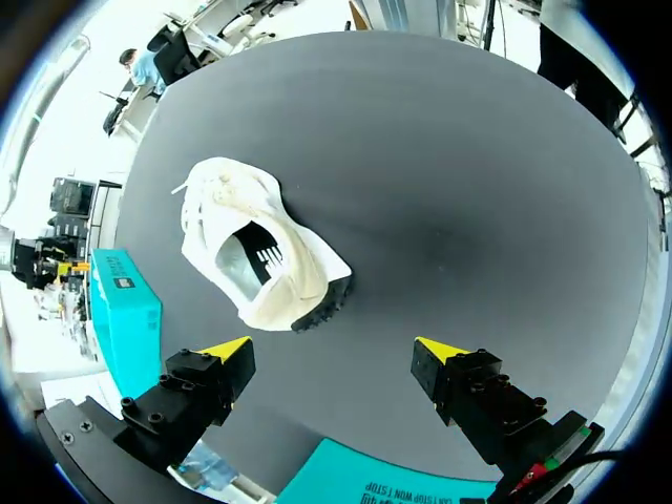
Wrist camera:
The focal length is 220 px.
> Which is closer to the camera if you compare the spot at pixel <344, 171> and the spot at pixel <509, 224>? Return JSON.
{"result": "spot at pixel <509, 224>"}
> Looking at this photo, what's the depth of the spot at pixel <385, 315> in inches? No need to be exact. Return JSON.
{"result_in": 9}
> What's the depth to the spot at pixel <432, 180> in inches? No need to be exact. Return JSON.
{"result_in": 9}
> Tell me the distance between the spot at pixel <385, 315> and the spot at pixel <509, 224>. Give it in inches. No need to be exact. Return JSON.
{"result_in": 7}
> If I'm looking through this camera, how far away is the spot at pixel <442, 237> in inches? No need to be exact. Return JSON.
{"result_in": 8}
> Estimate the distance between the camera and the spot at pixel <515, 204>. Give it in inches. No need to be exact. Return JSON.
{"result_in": 7}
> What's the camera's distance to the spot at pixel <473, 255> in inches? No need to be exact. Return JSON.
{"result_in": 8}
